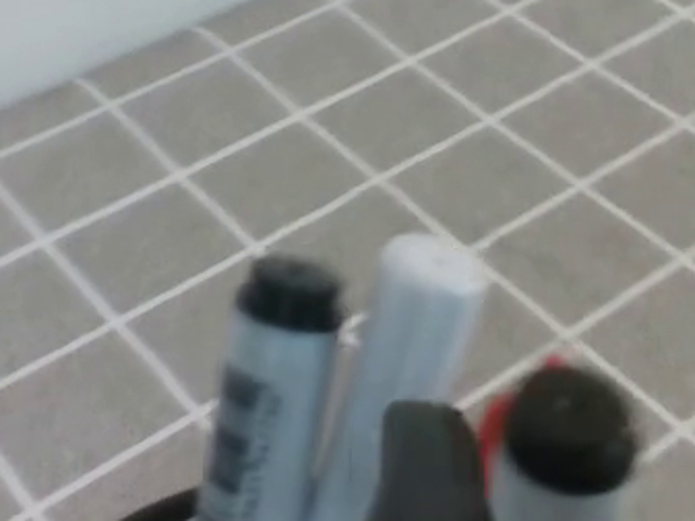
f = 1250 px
foreground pick, pixel [87, 412] vs pixel [286, 213] ... pixel [87, 412]
pixel [567, 273] to pixel [114, 435] dist (millimetres) ... 153
pixel [511, 335] distance to camera (millimetres) ... 391
3D dist pixel [449, 435] to pixel [607, 118] (millimetres) ... 371
distance from camera to pixel [114, 435] (millimetres) ... 359
pixel [607, 118] distance to camera (millimetres) ... 463
estimated depth of pixel [567, 273] (millimetres) ... 410
pixel [87, 412] distance from pixel [511, 335] (millimetres) ... 130
